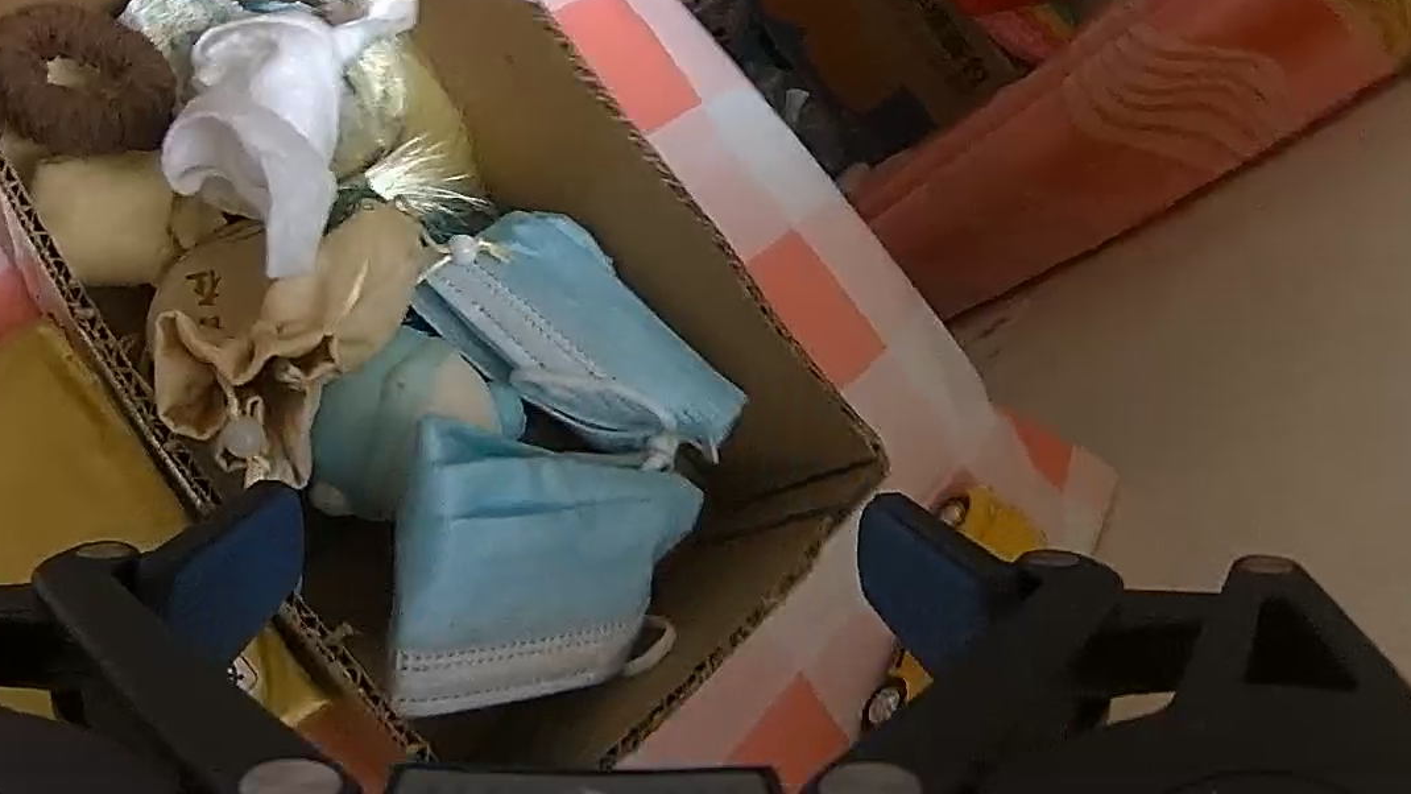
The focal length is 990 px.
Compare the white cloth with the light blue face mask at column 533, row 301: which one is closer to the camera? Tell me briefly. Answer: The nearer one is the white cloth.
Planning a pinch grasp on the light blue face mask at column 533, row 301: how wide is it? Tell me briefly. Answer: Somewhere near 3.8 cm.
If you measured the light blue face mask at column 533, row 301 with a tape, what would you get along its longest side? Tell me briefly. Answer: It measures roughly 8.3 cm.
